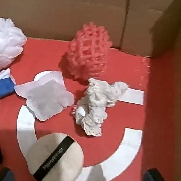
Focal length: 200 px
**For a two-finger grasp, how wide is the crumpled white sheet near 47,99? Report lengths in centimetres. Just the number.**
5

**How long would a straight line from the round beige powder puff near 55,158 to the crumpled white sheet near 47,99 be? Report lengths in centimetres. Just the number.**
7

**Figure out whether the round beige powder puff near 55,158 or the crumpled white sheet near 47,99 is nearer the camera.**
round beige powder puff

